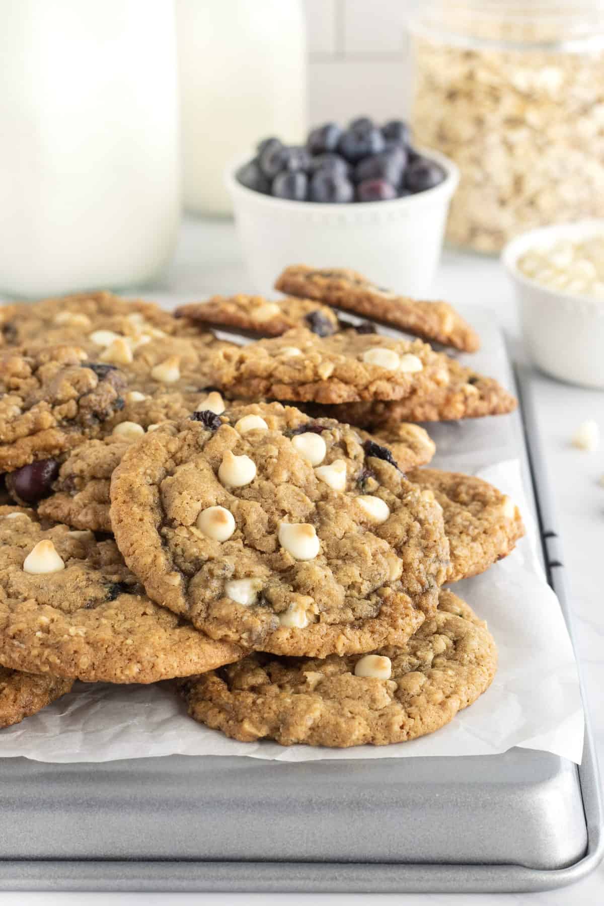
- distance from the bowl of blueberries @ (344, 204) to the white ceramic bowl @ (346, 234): 1.1 cm
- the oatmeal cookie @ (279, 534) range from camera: 41.7 cm
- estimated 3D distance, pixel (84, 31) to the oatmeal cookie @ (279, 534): 23.7 cm
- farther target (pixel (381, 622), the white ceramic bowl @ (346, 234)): the white ceramic bowl @ (346, 234)
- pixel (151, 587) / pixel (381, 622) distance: 6.1 cm
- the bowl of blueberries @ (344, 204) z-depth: 58.9 cm
